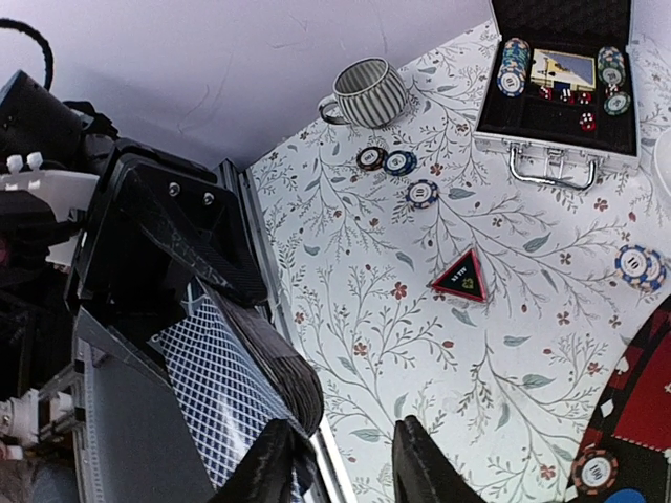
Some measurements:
What's the distance from my viewpoint to the spot at (x=247, y=377)? Answer in meters. Digits only.

0.106

I need to know which is nearer the camera, the spot at (x=544, y=21) or the spot at (x=617, y=444).

spot at (x=617, y=444)

Judging from the image, how far is the spot at (x=617, y=444) from the spot at (x=560, y=408)? Answer in meters. Digits only.

0.069

Give me the direct distance from the spot at (x=331, y=393) to the spot at (x=478, y=205). Answer in meters. Digits only.

0.267

How far into the scene is the spot at (x=328, y=374), counting from the camera? Answer in meters. Digits only.

0.382

Can you tell how far the spot at (x=478, y=205) is from the camera? Answer in meters. Digits only.

0.385

I'd like to know the distance between the spot at (x=247, y=377) and the spot at (x=328, y=374). Answer in meters. Digits only.

0.294

Please report the distance between the lens and the spot at (x=331, y=393). Answer in meters. Digits only.

0.371

